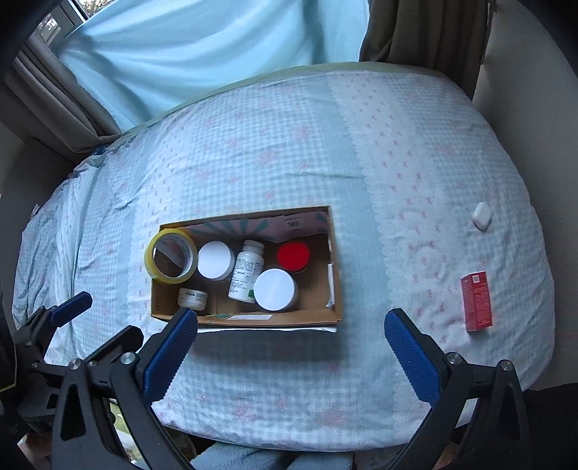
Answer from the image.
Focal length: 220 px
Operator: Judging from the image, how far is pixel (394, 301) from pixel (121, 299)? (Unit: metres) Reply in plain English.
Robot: Measured in 3D, the distance from pixel (394, 301) to pixel (121, 299) is 0.633 meters.
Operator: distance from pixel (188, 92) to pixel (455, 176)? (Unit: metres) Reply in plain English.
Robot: Straight-line distance, pixel (188, 92) to pixel (455, 176): 1.097 meters.
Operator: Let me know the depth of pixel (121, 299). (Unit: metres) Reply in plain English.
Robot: The scene depth at pixel (121, 299) is 0.449 meters.
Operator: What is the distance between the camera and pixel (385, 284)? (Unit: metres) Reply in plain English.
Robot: The depth of pixel (385, 284) is 0.356 meters.
